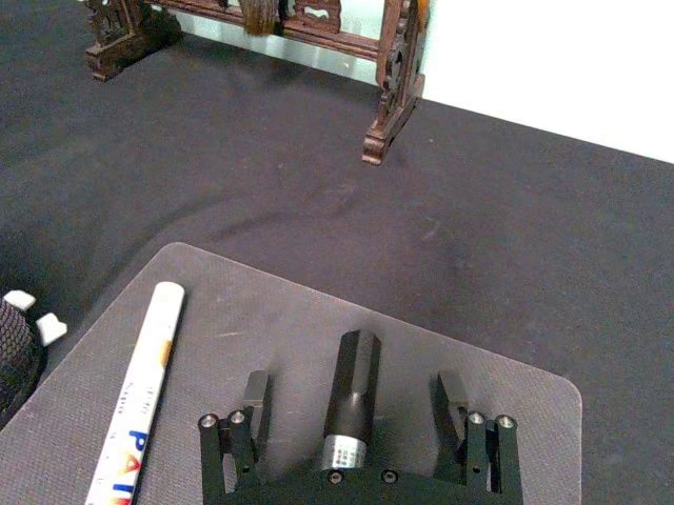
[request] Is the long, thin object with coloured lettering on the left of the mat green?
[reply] No, the long, thin object with coloured lettering is mostly white.
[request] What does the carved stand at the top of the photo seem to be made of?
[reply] Dark brown wood
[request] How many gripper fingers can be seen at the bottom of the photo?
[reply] Two gripper fingers can be seen.
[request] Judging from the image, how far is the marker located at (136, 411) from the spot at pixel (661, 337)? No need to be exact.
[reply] 0.25 m
